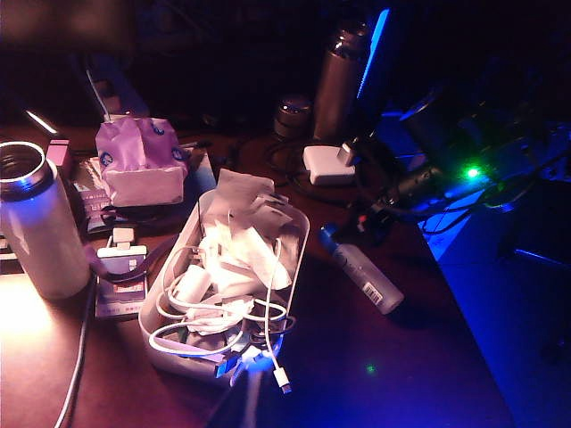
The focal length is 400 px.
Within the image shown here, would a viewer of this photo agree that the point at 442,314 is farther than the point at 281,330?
Yes

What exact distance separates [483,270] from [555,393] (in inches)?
18.85

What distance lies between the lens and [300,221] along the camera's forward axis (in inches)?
21.36

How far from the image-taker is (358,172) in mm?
748

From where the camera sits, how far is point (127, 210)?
1.927 feet

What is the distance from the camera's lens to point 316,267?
597 mm

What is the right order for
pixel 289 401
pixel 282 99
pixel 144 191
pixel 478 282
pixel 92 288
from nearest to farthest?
pixel 289 401 < pixel 92 288 < pixel 144 191 < pixel 282 99 < pixel 478 282

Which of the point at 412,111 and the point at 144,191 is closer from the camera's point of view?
the point at 412,111

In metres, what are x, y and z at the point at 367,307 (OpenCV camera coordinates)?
(0.104, 0.129, 0.567)

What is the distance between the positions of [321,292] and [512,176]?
29.0cm

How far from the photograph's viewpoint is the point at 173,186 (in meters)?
0.58

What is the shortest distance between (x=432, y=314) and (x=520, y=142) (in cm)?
29.0

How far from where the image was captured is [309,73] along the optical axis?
3.129 feet

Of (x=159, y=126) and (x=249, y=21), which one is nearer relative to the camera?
(x=159, y=126)

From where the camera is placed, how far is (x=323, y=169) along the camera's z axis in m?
0.70

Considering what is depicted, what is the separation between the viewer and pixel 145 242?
1.892ft

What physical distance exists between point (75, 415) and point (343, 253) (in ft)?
1.24

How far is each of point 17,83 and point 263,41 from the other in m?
0.55

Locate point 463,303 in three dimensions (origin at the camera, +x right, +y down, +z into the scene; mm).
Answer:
(627, 327, 1498)

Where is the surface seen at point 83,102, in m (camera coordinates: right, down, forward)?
(-0.395, -0.212, 0.768)

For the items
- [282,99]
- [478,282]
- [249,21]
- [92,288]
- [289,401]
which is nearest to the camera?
[289,401]

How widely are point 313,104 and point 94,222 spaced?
431 millimetres

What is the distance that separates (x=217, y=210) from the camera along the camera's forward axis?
53.3cm
